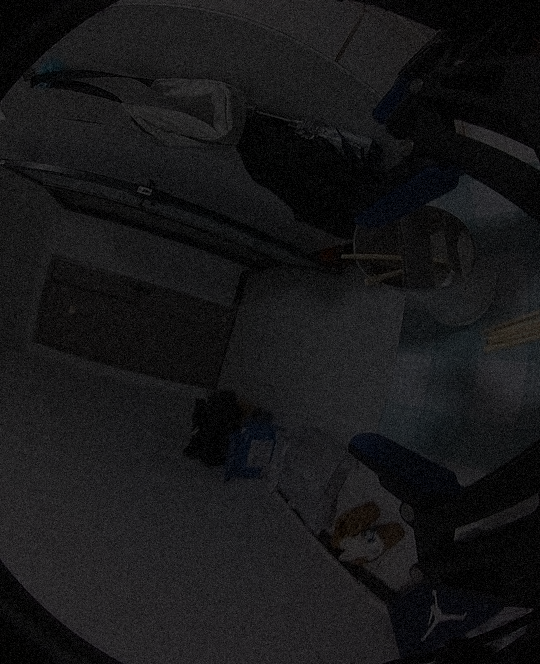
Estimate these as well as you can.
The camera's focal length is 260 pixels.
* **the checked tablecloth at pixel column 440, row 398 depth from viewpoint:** 0.30m
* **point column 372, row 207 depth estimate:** 0.09m
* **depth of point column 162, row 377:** 2.34m
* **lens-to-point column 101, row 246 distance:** 1.88m
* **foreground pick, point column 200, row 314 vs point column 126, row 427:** point column 126, row 427
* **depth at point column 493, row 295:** 0.25m
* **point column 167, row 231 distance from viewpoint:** 1.91m
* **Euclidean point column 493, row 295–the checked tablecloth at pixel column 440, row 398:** 0.16m
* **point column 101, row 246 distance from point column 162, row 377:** 1.43m
